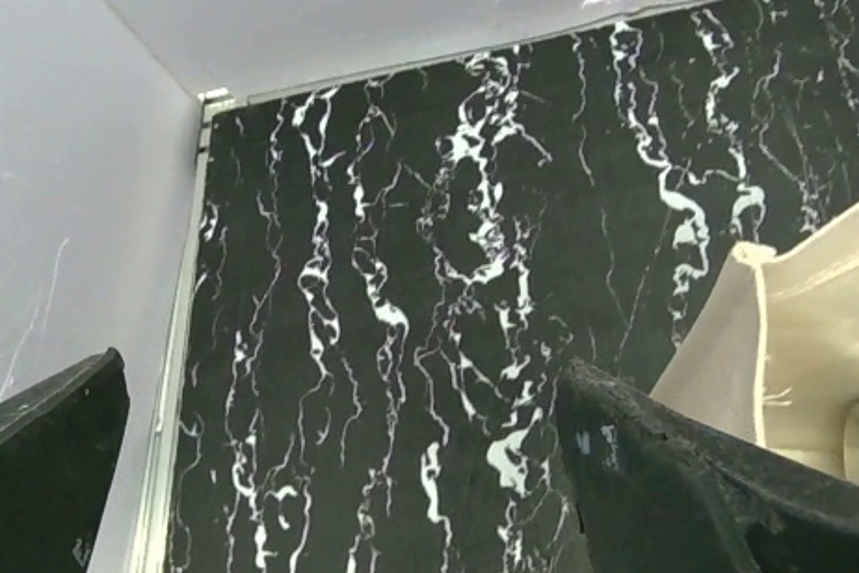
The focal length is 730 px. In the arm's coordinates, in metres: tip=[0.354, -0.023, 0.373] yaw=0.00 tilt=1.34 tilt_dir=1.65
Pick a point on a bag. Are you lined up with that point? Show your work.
Bag: pixel (854, 326)
Spot straight below the gripper: (530, 544)
Gap right in the picture: about 0.157 m
Gap up in the picture: about 0.065 m
Picture right, in the arm's axes = (cos(yaw), sin(yaw)) = (cos(0.00), sin(0.00)) = (1.000, 0.000)
Picture up, in the arm's axes = (-sin(yaw), cos(yaw)) = (0.000, 1.000)
Move = gap right * picture right + gap up * picture up = 0.157 * (1.000, 0.000) + 0.065 * (0.000, 1.000) = (0.157, 0.065) m
Target = tip + move = (0.354, -0.023) + (0.157, 0.065) = (0.511, 0.042) m
Distance to move = sqrt(0.157^2 + 0.065^2) = 0.170 m
Lined up (within 0.02 m)? 0.170 >= 0.02, so no
